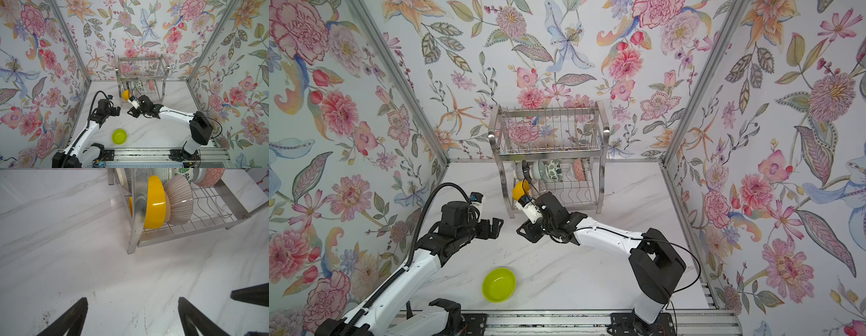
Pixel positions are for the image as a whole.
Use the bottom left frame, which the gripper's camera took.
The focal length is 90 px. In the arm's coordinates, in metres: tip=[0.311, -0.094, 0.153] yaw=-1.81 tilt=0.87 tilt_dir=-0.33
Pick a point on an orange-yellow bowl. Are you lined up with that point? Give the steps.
Orange-yellow bowl: pixel (154, 202)
Where the gripper would land, going straight down: (125, 297)
Offset right in the image ≈ 0.046 m
Offset up in the image ≈ 0.159 m
Image right, in the arm's axes = (cos(yaw), sin(yaw)) = (cos(-1.81), sin(-1.81)) = (-0.237, -0.972)
Image up, in the arm's axes = (-sin(yaw), cos(yaw)) = (0.972, -0.237)
Move = offset right × image right + offset up × image up = 0.046 × (-0.237, -0.972) + 0.159 × (0.972, -0.237) = (0.144, -0.082) m
Goal = tip + move = (0.311, -0.094) + (0.144, -0.082) = (0.455, -0.176) m
Distance to move = √(0.144² + (-0.082)²) = 0.166 m
Lined up (within 0.02 m)? 0.166 ≥ 0.02, so no
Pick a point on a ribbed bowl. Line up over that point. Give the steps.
Ribbed bowl: pixel (179, 200)
Where the gripper would land, going straight down: (125, 297)
Offset right in the image ≈ 0.104 m
Offset up in the image ≈ 0.180 m
Image right, in the arm's axes = (cos(yaw), sin(yaw)) = (cos(-1.81), sin(-1.81)) = (-0.237, -0.972)
Image up, in the arm's axes = (-sin(yaw), cos(yaw)) = (0.972, -0.237)
Move = offset right × image right + offset up × image up = 0.104 × (-0.237, -0.972) + 0.180 × (0.972, -0.237) = (0.150, -0.144) m
Goal = tip + move = (0.311, -0.094) + (0.150, -0.144) = (0.461, -0.238) m
Distance to move = √(0.150² + (-0.144)²) = 0.208 m
Lined up to begin with (within 0.02 m)? 0.208 ≥ 0.02, so no
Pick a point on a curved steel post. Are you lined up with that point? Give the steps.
Curved steel post: pixel (138, 204)
Where the gripper would land, going straight down: (125, 297)
Offset right in the image ≈ 0.007 m
Offset up in the image ≈ 0.114 m
Image right, in the arm's axes = (cos(yaw), sin(yaw)) = (cos(-1.81), sin(-1.81)) = (-0.237, -0.972)
Image up, in the arm's axes = (-sin(yaw), cos(yaw)) = (0.972, -0.237)
Move = offset right × image right + offset up × image up = 0.007 × (-0.237, -0.972) + 0.114 × (0.972, -0.237) = (0.109, -0.034) m
Goal = tip + move = (0.311, -0.094) + (0.109, -0.034) = (0.420, -0.128) m
Distance to move = √(0.109² + (-0.034)²) = 0.114 m
Lined up (within 0.02 m)? 0.114 ≥ 0.02, so no
